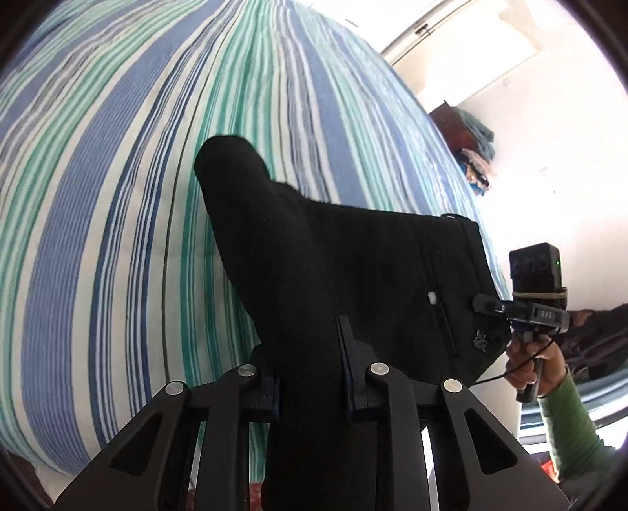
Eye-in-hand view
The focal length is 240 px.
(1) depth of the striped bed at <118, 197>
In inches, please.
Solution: 5.4
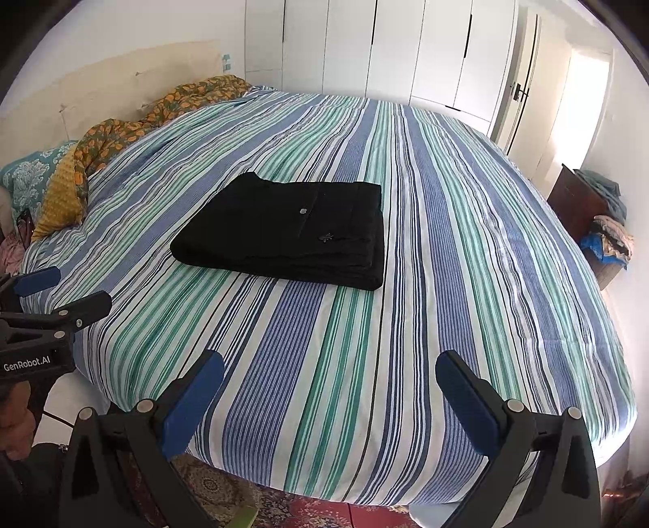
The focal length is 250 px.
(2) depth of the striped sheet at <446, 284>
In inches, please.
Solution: 13.2
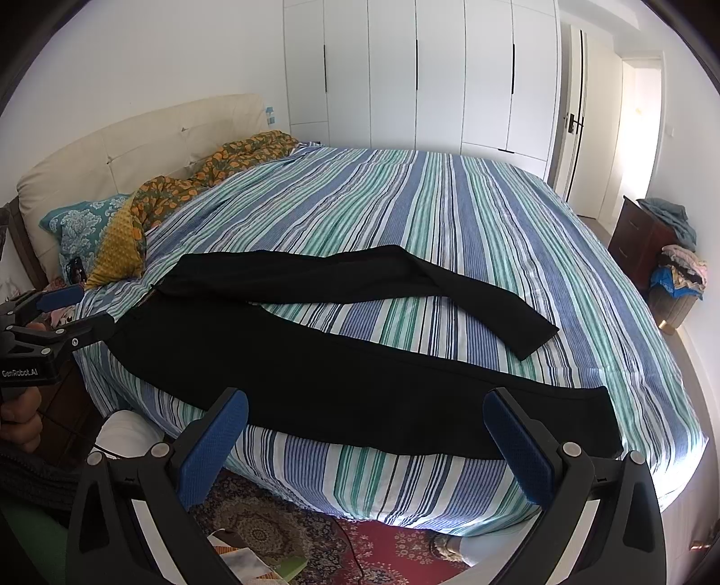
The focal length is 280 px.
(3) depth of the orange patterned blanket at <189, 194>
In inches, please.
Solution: 32.3
